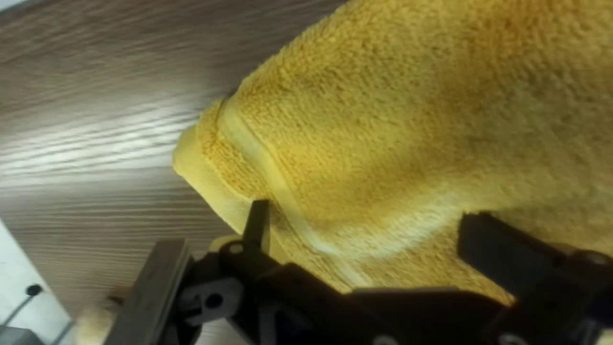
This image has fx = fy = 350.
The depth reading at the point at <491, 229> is 0.121 m.
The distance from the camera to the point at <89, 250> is 0.268 m.
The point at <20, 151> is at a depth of 0.236 m.
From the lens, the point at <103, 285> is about 0.284 m away.
